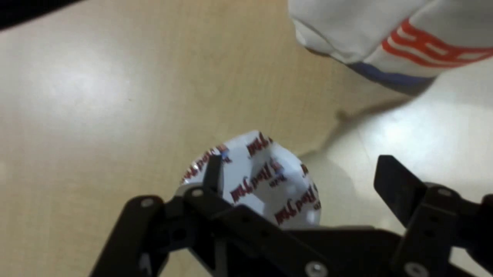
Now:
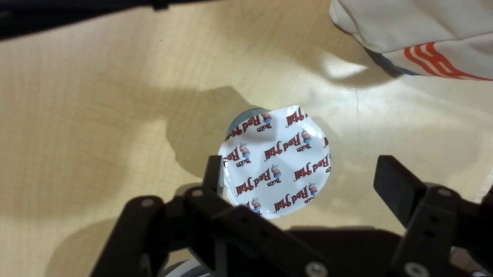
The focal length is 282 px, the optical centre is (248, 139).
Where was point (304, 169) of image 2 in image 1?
[286, 208]
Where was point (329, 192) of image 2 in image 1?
hidden
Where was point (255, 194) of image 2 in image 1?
hidden
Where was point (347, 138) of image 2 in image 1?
[356, 171]
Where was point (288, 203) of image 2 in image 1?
hidden
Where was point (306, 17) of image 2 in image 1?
[271, 48]
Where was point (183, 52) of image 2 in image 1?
[151, 107]
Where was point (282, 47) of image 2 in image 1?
[253, 83]
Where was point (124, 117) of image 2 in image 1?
[99, 184]
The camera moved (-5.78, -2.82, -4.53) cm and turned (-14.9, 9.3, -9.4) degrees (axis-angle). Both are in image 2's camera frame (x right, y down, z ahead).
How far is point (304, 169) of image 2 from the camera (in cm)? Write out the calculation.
Same point in image 1: (286, 208)
Lens distortion: small
With the camera's turn undone = (286, 208) rotated by (14.9, -9.3, 9.4) degrees = (234, 135)
Parallax in x = 234 - 304 = -70 px
Pixels from centre = 234 - 248 = -14 px
Depth = (focal length * move right - pixels from centre * move ahead) / parallax = (282 * (-5.78) - (-14) * (-4.53)) / (-70) = (-1629.96 - 63.42) / (-70) = -1693.38 / (-70) = 24.2 cm
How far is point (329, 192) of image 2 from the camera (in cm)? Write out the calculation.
Same point in image 1: hidden, so can't triangulate
Depth ~ 34.6 cm
